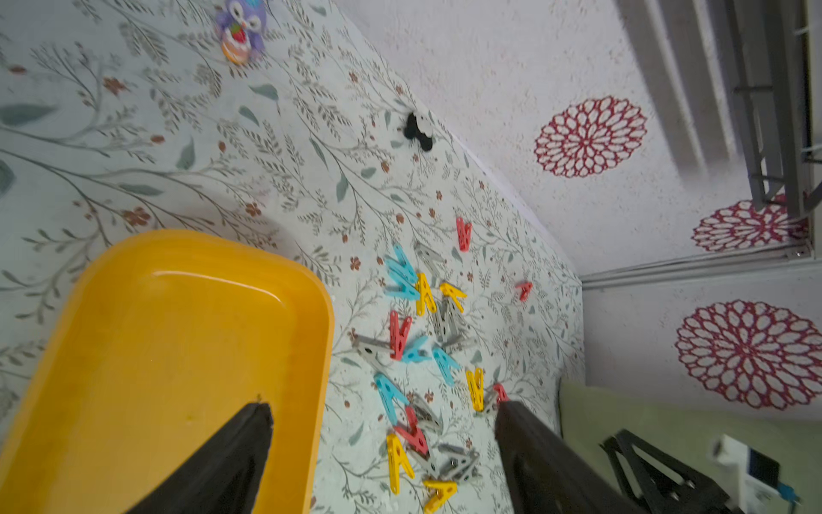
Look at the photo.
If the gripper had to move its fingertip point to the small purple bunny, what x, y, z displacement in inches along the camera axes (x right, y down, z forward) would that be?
(-5.5, -10.1, 6.9)
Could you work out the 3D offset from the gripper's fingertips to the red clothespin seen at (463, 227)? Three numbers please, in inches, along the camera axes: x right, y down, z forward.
(4.8, -3.7, 15.1)
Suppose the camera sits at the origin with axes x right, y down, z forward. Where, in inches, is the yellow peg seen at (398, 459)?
(0.4, 8.4, 12.6)
